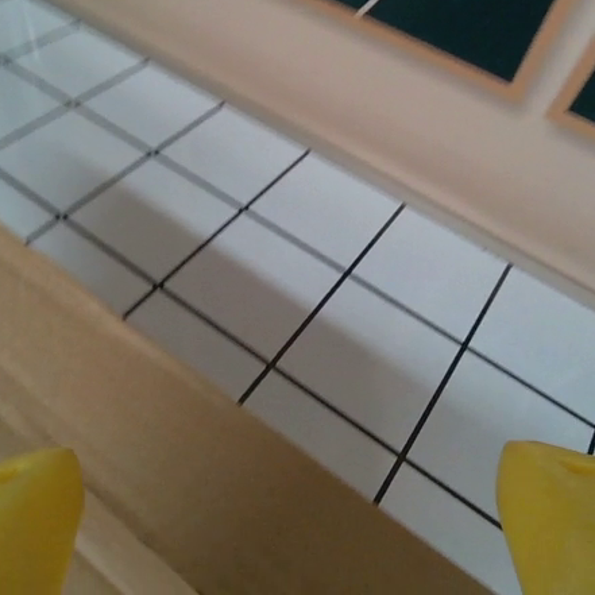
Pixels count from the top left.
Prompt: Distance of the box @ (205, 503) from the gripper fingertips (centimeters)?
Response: 6

